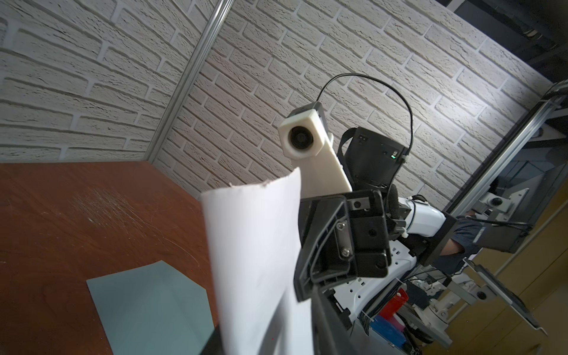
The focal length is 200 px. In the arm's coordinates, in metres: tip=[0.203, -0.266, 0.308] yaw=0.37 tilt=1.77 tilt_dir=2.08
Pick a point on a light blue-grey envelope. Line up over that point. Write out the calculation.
Light blue-grey envelope: pixel (152, 306)
Where the gripper would land: below the image
Gap right in the image ≈ -0.079 m
Gap up in the image ≈ 0.229 m
Image right, in the arm's axes = (cos(yaw), sin(yaw)) = (cos(0.37), sin(0.37)) = (0.932, 0.362)
Image up, in the arm's axes = (-sin(yaw), cos(yaw)) = (-0.362, 0.932)
Move = gap right · image right + gap up · image up = -0.079 · (0.932, 0.362) + 0.229 · (-0.362, 0.932) = (-0.157, 0.185) m
Goal = tip + move = (0.203, -0.266) + (-0.157, 0.185) = (0.046, -0.081) m
Length of the move = √((-0.157)² + 0.185²) = 0.243 m
Lined up before the move (within 0.02 m)? 0.243 ≥ 0.02, so no
